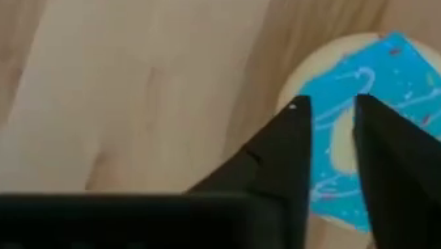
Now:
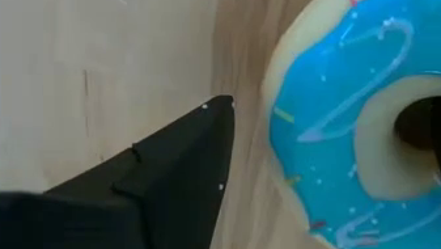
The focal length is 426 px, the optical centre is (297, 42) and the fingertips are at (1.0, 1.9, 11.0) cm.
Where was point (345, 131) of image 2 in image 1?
[328, 126]
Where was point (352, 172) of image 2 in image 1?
[327, 151]
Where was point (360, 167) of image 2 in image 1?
[331, 149]
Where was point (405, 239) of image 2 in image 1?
[349, 197]
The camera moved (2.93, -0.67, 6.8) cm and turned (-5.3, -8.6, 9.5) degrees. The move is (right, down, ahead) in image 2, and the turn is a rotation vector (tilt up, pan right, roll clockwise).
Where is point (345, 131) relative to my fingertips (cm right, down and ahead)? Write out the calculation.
Match in image 1: (328, 126)
Lens distortion: small
With the camera's turn undone = (328, 126) rotated by (5.3, 8.6, -9.5) degrees = (403, 76)
Disparity in x = 403 - 345 = 58 px
Pixels from centre = 403 - 297 = 106 px
Depth = (focal length * move right - pixels from centre * move ahead) / disparity = (426 * 2.93 - 106 * 6.8) / 58 = (1248.18 - 720.8) / 58 = 527.38 / 58 = 9.1 cm
Right of the camera = (x - centre x) * depth / focal length = (345 - 297) * 9.1 / 426 = 1.0 cm
Down from the camera = (y - centre y) * depth / focal length = (131 - 42) * 9.1 / 426 = 1.9 cm
Offset = (right, down, depth) - fingertips = (1.0, 1.9, 9.1) - (1.0, 1.9, 11.0) = (0.0, 0.0, -1.9) cm
If I closed now, would that point be between the fingertips? yes
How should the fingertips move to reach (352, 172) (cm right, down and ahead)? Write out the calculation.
Match in image 1: (327, 151)
Lens distortion: small
With the camera's turn undone = (327, 151) rotated by (5.3, 8.6, -9.5) degrees = (406, 100)
Disparity in y = 100 - 172 = -72 px
Pixels from centre = 100 - 42 = 58 px
Depth = (focal length * move down - pixels from centre * move ahead) / disparity = (426 * (-0.67) - 58 * 6.8) / (-72) = (-285.42 - 394.4) / (-72) = -679.82 / (-72) = 9.4 cm
Right of the camera = (x - centre x) * depth / focal length = (352 - 297) * 9.4 / 426 = 1.2 cm
Down from the camera = (y - centre y) * depth / focal length = (172 - 42) * 9.4 / 426 = 2.9 cm
Offset = (right, down, depth) - fingertips = (1.2, 2.9, 9.4) - (1.0, 1.9, 11.0) = (0.2, 1.0, -1.6) cm
If I closed now, would that point be between the fingertips? yes
